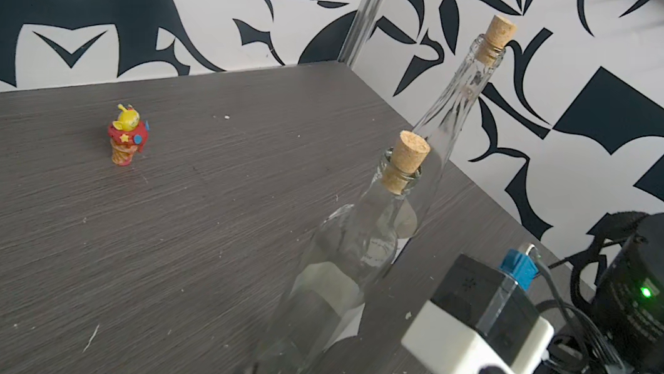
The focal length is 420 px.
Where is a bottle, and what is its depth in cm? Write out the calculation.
Location: (352, 245)
Edges: (309, 242), (373, 283)
Apparent span = sqrt((373 - 309)**2 + (283 - 242)**2) = 76 px
True span ~ 5.7 cm
Distance = focal length * true span / apparent span = 420 * 5.7 / 76 = 31.5 cm
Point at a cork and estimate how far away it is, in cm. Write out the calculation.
Location: (410, 149)
Edges: (389, 191), (418, 136)
Apparent span = sqrt((418 - 389)**2 + (191 - 136)**2) = 62 px
True span ~ 3.9 cm
Distance = focal length * true span / apparent span = 420 * 3.9 / 62 = 26.4 cm
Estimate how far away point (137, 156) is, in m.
0.53
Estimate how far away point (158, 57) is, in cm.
66.7
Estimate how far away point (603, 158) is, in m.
0.76
